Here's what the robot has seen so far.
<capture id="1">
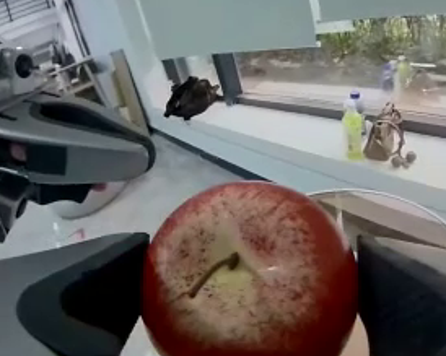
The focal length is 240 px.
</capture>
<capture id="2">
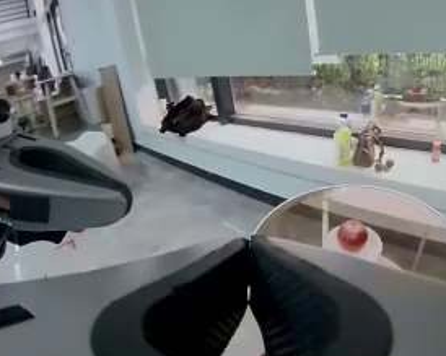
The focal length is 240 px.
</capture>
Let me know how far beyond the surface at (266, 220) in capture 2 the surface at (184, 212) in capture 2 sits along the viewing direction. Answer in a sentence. The depth of the surface at (184, 212) in capture 2 exceeds that of the surface at (266, 220) in capture 2 by 102.6 centimeters.
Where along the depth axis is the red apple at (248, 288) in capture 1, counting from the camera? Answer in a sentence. The red apple at (248, 288) in capture 1 sits 6.6 centimeters from the camera.
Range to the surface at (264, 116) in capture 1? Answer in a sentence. The distance between the lens and the surface at (264, 116) in capture 1 is 151.7 centimeters.
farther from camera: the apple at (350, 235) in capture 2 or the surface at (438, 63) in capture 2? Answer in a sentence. Comparing how far the apple at (350, 235) in capture 2 and the surface at (438, 63) in capture 2 are from the camera, the farther is the surface at (438, 63) in capture 2.
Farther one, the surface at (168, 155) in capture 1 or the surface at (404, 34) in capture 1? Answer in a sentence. Ranking the surface at (168, 155) in capture 1 and the surface at (404, 34) in capture 1 by depth, the farther comes out as the surface at (168, 155) in capture 1.
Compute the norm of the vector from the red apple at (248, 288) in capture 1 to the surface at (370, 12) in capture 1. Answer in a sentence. Going straight from the red apple at (248, 288) in capture 1 to the surface at (370, 12) in capture 1 covers 103.5 centimeters.
